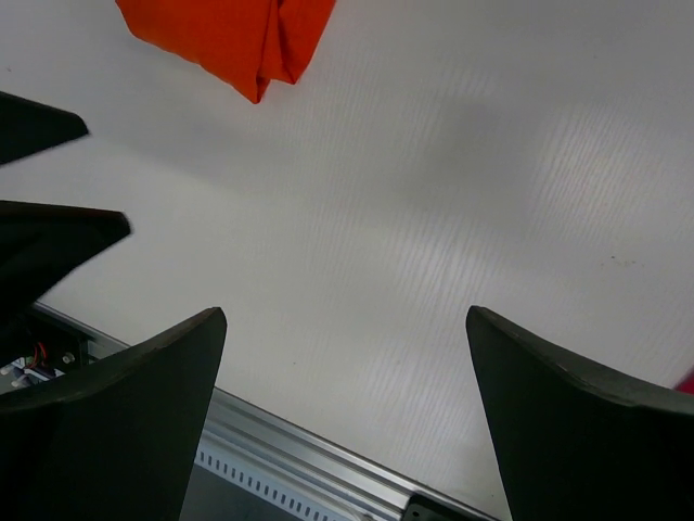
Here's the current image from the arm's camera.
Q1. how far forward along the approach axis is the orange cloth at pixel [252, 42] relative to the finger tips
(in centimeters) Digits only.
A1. 21.3

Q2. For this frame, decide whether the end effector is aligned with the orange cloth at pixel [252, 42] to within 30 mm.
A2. nope

